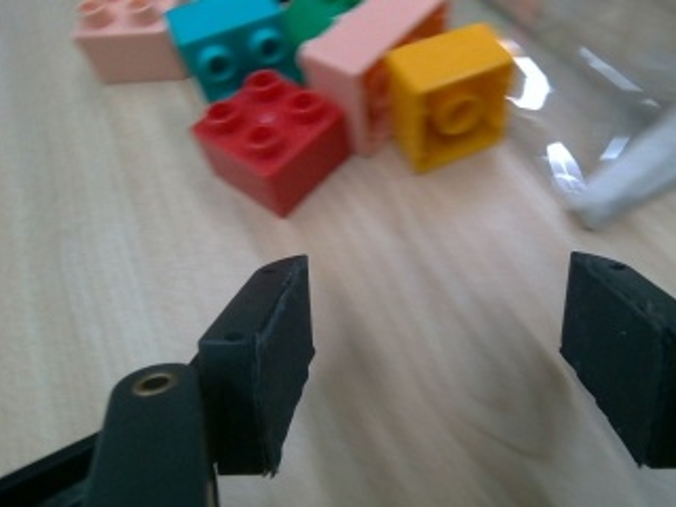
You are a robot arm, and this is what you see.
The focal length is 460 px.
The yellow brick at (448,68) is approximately four centimetres in width.
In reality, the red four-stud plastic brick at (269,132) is four centimetres wide.
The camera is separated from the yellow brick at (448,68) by twelve centimetres.
